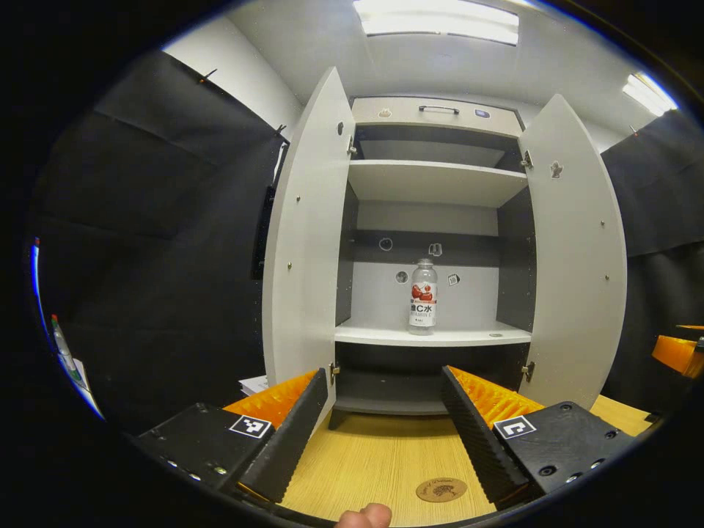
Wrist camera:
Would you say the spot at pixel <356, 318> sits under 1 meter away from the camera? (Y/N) Y
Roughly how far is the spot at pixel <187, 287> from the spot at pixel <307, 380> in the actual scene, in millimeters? around 808 millimeters
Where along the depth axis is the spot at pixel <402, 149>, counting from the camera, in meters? around 0.623 meters
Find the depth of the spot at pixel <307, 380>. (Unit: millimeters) around 135 millimeters
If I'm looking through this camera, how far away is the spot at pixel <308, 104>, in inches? around 10.7 inches
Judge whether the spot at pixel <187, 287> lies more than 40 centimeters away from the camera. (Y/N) Y
